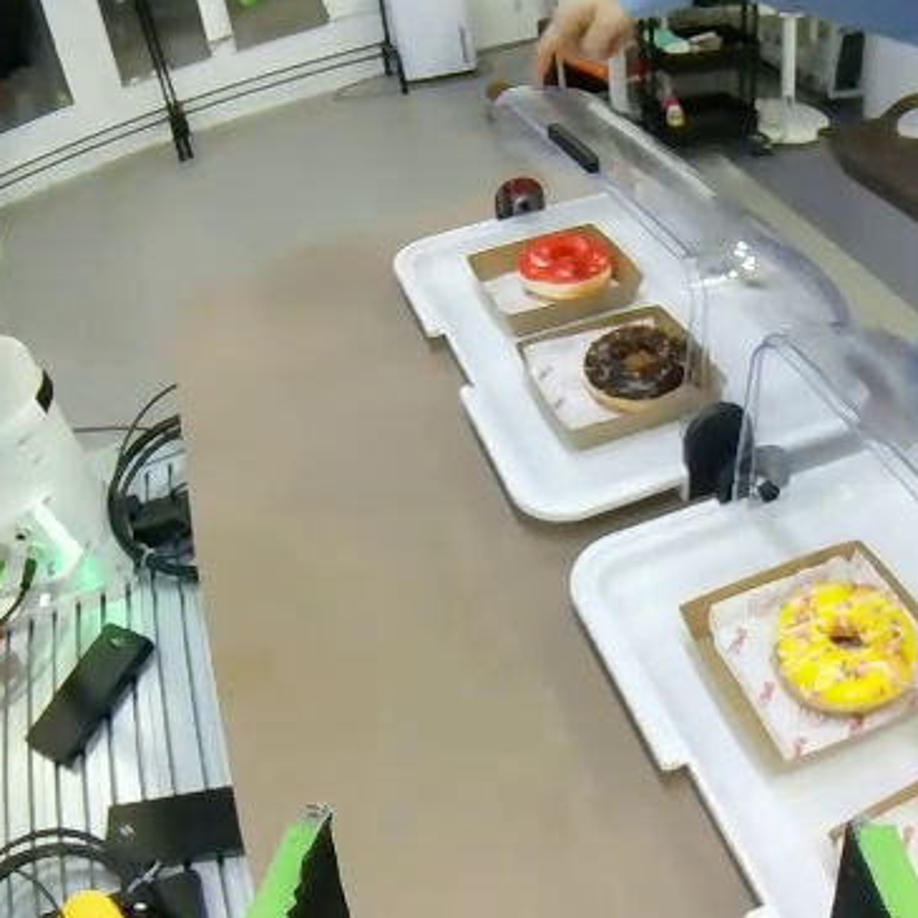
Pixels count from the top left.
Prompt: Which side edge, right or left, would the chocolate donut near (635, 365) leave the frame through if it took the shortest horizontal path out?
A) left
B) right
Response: B)

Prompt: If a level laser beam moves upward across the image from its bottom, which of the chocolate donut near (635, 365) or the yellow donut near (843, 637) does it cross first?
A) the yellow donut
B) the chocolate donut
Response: A)

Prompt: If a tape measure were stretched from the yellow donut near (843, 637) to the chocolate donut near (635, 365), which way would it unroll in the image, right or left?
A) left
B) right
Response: A)

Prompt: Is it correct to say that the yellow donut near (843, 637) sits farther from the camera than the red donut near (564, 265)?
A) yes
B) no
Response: B)

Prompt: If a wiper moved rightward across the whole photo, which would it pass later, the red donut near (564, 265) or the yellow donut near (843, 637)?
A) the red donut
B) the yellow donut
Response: B)

